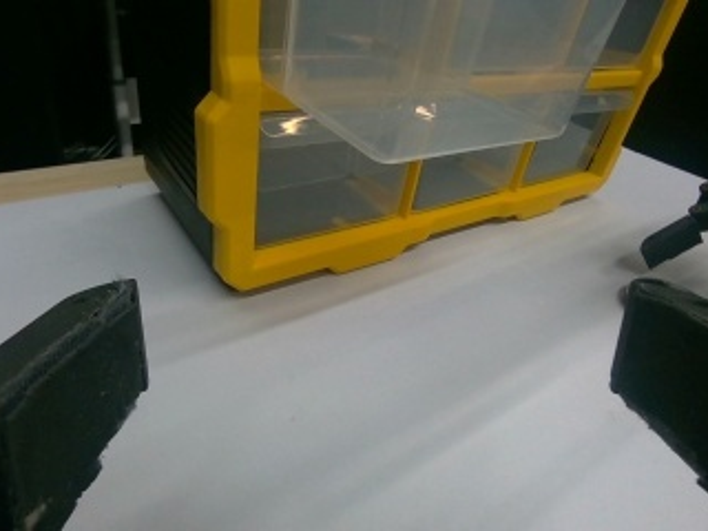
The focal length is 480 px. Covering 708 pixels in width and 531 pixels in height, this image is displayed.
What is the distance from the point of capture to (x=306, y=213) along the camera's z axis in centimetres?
28.9

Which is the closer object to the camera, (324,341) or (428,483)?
(428,483)

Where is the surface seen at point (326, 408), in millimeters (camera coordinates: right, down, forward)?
(-13, 68, 227)

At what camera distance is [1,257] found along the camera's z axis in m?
0.276

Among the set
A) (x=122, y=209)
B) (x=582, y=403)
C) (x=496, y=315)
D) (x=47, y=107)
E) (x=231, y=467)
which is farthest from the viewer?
(x=47, y=107)

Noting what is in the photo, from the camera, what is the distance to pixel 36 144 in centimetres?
109.9

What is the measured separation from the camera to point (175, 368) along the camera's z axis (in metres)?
0.232

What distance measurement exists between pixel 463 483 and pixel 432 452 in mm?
18

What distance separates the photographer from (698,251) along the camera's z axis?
0.413 m

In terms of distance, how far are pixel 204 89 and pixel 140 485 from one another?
18.0 cm

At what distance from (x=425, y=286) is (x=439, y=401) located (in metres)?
0.093

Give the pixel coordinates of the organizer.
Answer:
(421, 142)

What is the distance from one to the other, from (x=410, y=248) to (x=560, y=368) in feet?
0.424

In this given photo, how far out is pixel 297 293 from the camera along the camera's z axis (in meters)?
0.292

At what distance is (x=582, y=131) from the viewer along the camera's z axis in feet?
1.401

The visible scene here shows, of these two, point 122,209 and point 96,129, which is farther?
point 96,129

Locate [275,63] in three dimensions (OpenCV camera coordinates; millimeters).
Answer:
(-34, -88, 206)

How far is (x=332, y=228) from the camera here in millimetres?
307
